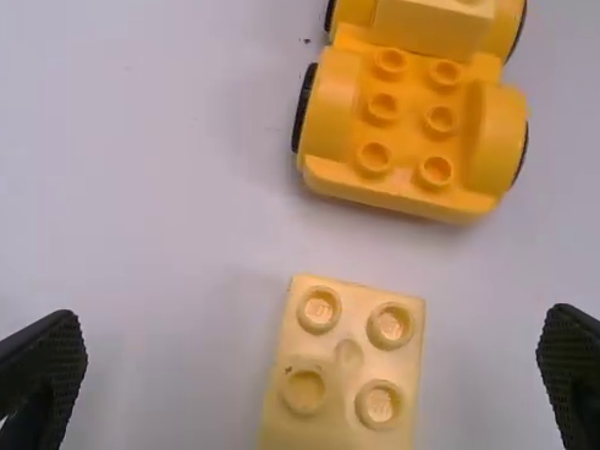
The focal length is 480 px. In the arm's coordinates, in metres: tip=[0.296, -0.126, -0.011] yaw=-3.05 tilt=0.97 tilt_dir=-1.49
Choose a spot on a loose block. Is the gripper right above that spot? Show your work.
Loose block: pixel (347, 354)
Going straight down, the gripper lands at: (312, 343)
Offset right in the picture ≈ 0.008 m
Offset up in the picture ≈ -0.003 m
Picture right, in the arm's axes = (cos(yaw), sin(yaw)) = (cos(-3.05), sin(-3.05)) = (-0.996, -0.091)
Picture up, in the arm's axes = (-sin(yaw), cos(yaw)) = (0.091, -0.996)
Move = offset right · picture right + offset up · picture up = 0.008 · (-0.996, -0.091) + (-0.003) · (0.091, -0.996) = (-0.008, 0.002) m
New position = tip + move = (0.296, -0.126) + (-0.008, 0.002) = (0.288, -0.124) m
Length of the move = √((-0.008)² + 0.002²) = 0.008 m
Lined up (within 0.02 m)? 0.008 < 0.02, so yes
